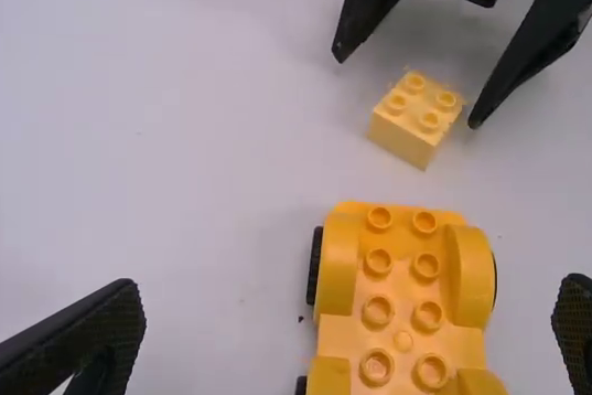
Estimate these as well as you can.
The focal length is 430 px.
A graduated filter darkens the photo progressively toward its top edge. Which of the dark wheel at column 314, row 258 or the pale yellow plastic block at column 412, row 118 gets darkened more?
Answer: the pale yellow plastic block
From the camera's viewpoint, should the dark wheel be moved right or left to close the sideways gap to the pale yellow plastic block at column 412, row 118?
Answer: right
If you cut the photo vertically between the pale yellow plastic block at column 412, row 118 and the dark wheel, would the dark wheel be on the right-hand piece?
Answer: no
